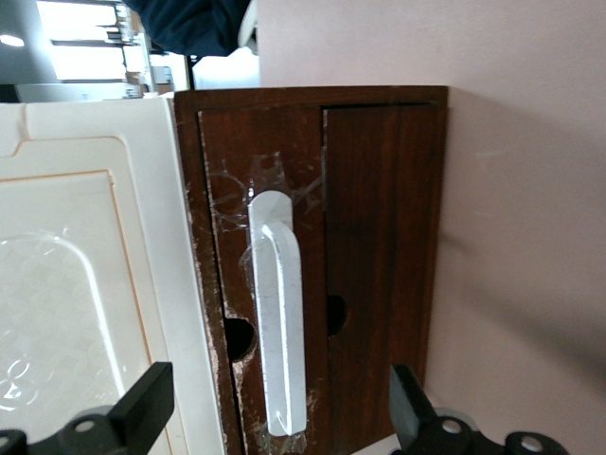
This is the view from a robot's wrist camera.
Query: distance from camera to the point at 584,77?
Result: 20.3cm
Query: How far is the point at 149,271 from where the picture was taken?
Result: 24.3cm
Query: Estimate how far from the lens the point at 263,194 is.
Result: 24.4cm
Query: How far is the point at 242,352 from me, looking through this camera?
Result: 28.7cm
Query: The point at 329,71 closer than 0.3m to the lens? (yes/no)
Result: no
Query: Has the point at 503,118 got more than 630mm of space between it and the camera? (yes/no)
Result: no
